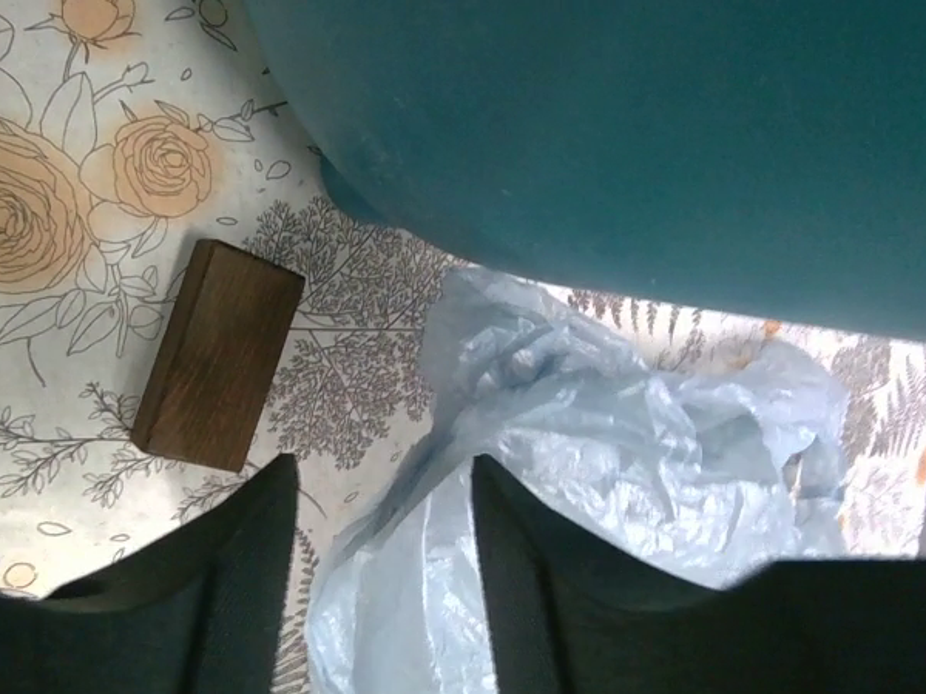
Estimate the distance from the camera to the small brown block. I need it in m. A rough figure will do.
0.18
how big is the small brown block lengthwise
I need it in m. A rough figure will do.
0.06
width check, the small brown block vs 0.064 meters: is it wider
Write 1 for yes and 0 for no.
0
